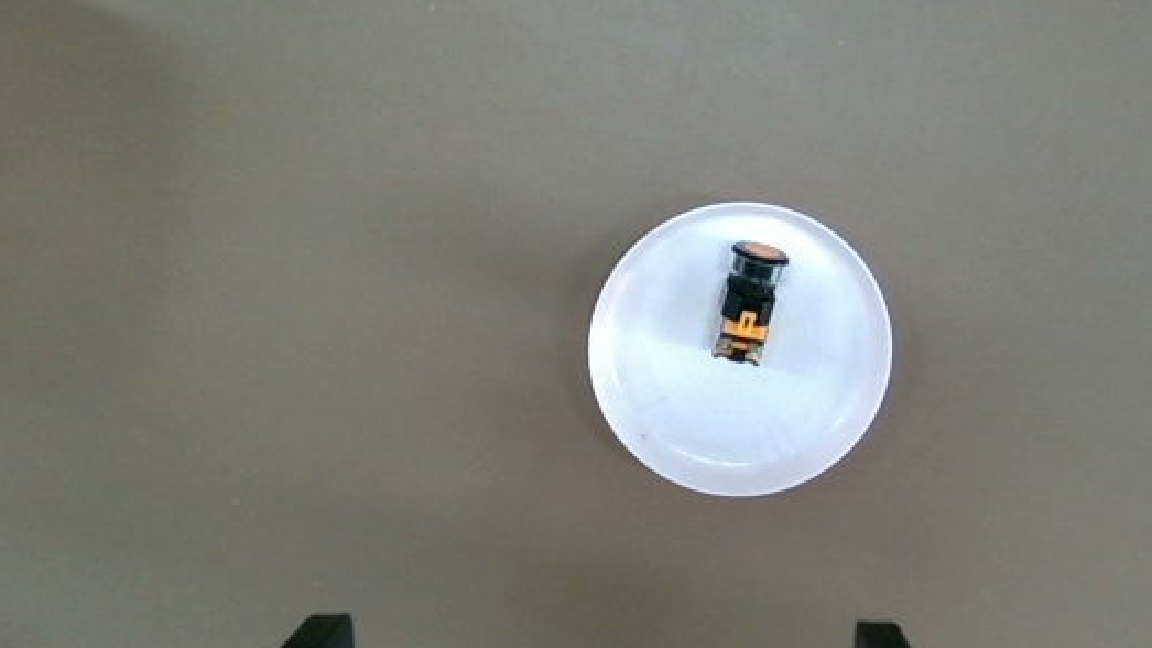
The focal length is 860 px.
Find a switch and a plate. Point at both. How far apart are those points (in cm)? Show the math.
Switch: at (747, 303), depth ≈ 49.7 cm
Plate: at (697, 428), depth ≈ 54.5 cm
Offset in the image plane ≈ 8.3 cm
Depth offset = 54.5 − 49.7 = 4.8 cm
Straight-line distance = √(offset in the image plane² + depth offset²) = √(8.3² + 4.8²) = 9.6 cm
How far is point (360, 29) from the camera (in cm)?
49.6
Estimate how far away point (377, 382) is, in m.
0.538
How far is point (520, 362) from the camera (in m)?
0.535
